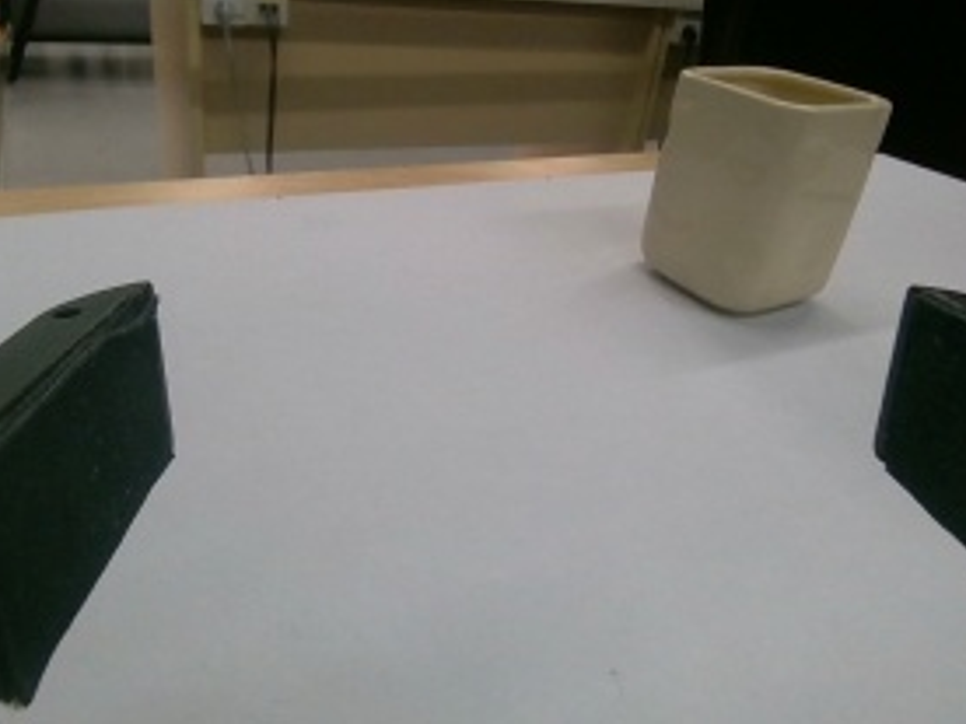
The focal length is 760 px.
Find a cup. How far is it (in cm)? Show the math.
Position in the image: (775, 131)
Opposite edges: (660, 166), (850, 214)
Apparent span = √((850 - 660)² + (214 - 166)²) = 196 px
True span ≈ 9.5 cm
Distance from the camera = focal length · true span / apparent span = 760 · 9.5 / 196 = 36.8 cm
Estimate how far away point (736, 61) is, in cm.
161.5
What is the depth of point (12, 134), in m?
2.711
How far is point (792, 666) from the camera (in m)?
0.206
